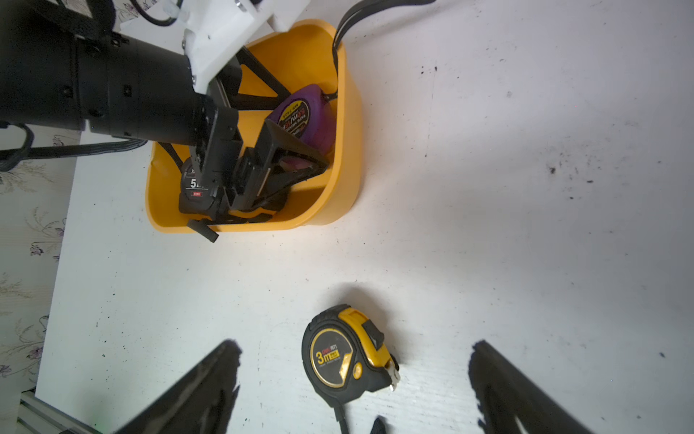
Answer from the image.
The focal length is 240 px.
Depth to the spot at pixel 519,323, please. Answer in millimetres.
approx. 164 mm

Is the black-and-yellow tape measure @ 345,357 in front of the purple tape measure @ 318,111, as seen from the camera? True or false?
true

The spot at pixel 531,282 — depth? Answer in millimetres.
approx. 165 mm

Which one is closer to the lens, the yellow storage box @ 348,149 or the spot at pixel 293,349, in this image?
the yellow storage box @ 348,149

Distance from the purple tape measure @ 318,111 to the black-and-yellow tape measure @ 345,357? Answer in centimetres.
approx. 18.9 cm

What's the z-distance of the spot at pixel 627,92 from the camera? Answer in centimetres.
approx. 15.8 cm

